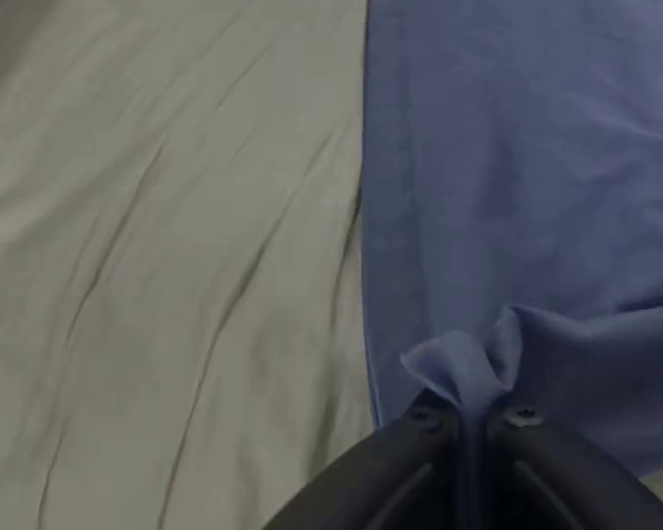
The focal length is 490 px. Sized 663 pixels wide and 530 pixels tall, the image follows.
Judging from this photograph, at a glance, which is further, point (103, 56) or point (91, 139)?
point (103, 56)

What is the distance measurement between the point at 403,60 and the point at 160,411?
19.8 centimetres

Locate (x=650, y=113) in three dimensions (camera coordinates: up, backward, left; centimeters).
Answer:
(6.7, -17.8, -14.2)

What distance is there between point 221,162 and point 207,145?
0.02 meters

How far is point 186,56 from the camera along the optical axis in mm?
283

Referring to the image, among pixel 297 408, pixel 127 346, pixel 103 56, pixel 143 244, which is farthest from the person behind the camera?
pixel 103 56

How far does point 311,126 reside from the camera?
22.5cm

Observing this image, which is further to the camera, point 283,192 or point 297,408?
point 283,192

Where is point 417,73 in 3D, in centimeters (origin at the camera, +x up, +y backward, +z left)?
(9.6, -22.9, -4.0)

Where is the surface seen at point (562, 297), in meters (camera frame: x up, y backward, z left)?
(-0.013, -0.151, -0.076)

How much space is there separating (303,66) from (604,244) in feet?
0.59

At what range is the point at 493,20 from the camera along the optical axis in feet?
0.77

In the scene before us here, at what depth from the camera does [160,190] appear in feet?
0.75

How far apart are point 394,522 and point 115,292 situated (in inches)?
6.65

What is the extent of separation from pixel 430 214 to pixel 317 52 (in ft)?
0.42

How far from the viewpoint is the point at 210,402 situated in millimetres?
171

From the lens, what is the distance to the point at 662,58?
192mm

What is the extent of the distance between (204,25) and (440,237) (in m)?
0.23

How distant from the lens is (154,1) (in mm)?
337

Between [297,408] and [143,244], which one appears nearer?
[297,408]

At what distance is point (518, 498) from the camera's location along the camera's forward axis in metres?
0.08

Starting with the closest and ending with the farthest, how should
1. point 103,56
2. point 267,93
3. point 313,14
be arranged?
point 267,93 < point 313,14 < point 103,56

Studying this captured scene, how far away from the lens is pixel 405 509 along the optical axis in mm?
75
